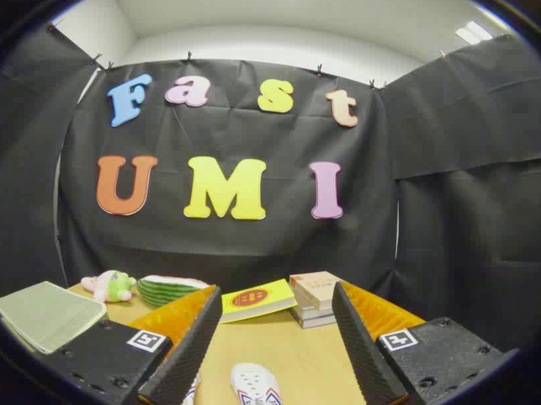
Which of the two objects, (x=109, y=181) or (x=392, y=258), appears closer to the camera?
(x=109, y=181)

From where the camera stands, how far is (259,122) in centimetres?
94.0

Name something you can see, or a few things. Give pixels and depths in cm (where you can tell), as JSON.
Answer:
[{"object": "table", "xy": [308, 357], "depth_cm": 38.3}, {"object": "white shoe", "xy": [256, 390]}, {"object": "yellow book", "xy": [255, 301], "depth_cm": 61.5}, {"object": "small plush toy", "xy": [109, 286], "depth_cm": 52.3}, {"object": "watermelon-slice toy", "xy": [168, 289], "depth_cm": 56.0}, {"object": "pale green notebook", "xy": [46, 314]}]

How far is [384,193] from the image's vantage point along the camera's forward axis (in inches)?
37.80

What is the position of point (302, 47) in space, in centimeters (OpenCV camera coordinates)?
(20.4, -117.4, 102.5)

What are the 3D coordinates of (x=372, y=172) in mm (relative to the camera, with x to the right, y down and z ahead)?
(505, -170, 972)

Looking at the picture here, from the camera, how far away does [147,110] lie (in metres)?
0.833

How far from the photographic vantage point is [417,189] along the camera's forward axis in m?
0.840

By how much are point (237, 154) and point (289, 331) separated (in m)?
0.818

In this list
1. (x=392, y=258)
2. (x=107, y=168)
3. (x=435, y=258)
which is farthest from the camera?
(x=392, y=258)

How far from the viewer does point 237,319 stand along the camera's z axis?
0.558 m

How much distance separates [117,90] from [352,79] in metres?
1.384

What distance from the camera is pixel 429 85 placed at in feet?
2.142

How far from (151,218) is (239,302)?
541 mm

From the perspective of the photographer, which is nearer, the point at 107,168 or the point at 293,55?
the point at 107,168

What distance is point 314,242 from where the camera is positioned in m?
0.947

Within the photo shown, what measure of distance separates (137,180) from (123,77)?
0.781 m

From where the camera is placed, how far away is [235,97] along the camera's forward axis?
3.041 feet
